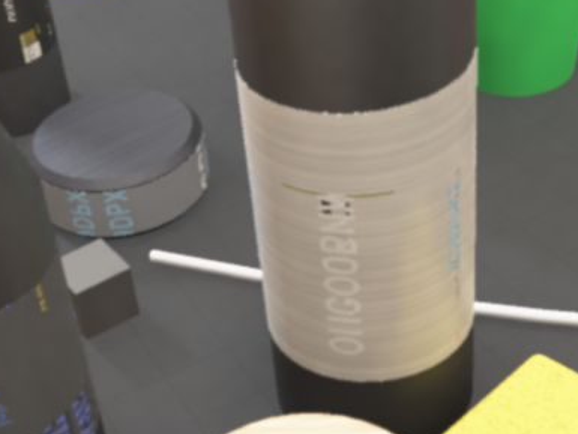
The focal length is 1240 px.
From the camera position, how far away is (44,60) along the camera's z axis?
0.643 m

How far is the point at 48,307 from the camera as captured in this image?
0.379 m

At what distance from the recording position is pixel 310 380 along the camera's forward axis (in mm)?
444

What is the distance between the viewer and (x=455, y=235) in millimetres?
411

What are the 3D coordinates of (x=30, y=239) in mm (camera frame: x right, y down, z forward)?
(-77, 7, 363)

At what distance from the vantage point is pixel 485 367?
1.609 feet

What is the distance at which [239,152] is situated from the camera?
0.625 metres

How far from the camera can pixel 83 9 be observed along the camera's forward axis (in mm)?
767

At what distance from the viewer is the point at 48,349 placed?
1.261ft

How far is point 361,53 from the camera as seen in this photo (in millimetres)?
355
